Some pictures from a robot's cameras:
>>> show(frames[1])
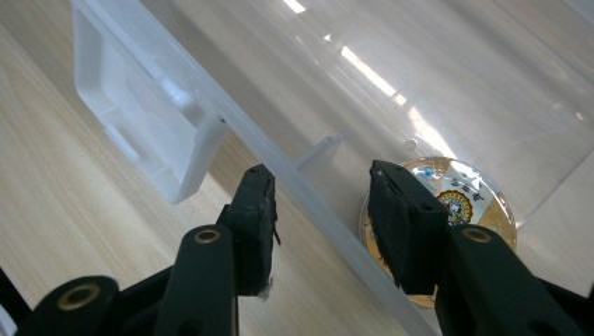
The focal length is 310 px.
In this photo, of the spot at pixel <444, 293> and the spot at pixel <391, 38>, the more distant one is the spot at pixel <391, 38>.
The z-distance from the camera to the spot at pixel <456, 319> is 6.5 centimetres.
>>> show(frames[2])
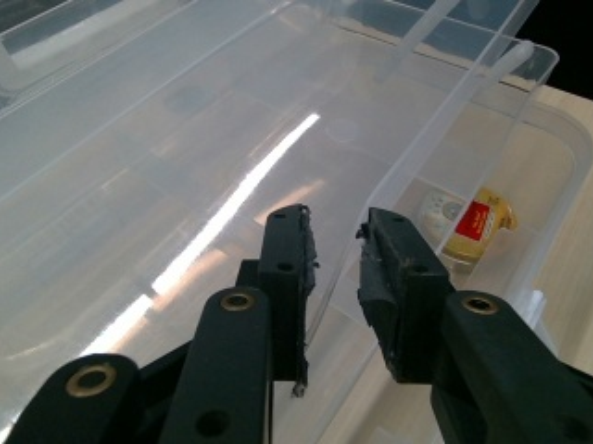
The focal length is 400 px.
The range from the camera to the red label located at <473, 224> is 30.1 centimetres.
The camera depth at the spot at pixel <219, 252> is 28.4 centimetres.
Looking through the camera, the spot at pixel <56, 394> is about 5.5 centimetres away.
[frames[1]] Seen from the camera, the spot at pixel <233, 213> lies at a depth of 7.4 centimetres.
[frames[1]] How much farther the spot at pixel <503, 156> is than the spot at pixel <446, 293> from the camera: 10.3 centimetres.
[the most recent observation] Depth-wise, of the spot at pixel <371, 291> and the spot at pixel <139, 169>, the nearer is the spot at pixel <371, 291>.
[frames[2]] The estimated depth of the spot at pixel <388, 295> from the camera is 8.5 centimetres.
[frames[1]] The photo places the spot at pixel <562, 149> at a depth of 17.3 centimetres.
